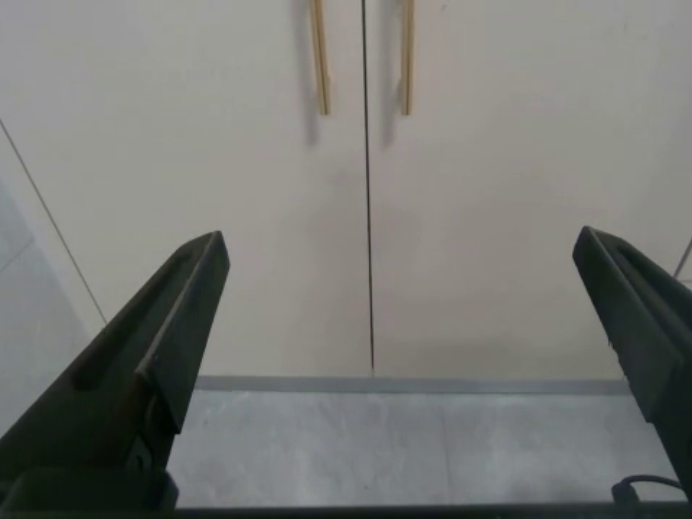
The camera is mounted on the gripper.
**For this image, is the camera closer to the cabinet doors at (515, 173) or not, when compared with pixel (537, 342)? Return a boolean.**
True

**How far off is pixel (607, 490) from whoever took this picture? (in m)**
Roughly 0.702 metres.

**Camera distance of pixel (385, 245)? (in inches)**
Depth: 23.7 inches.

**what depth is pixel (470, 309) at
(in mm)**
I'd say 662 millimetres.

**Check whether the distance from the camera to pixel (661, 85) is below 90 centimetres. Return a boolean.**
True

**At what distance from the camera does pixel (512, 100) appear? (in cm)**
Approximately 47.5 centimetres.

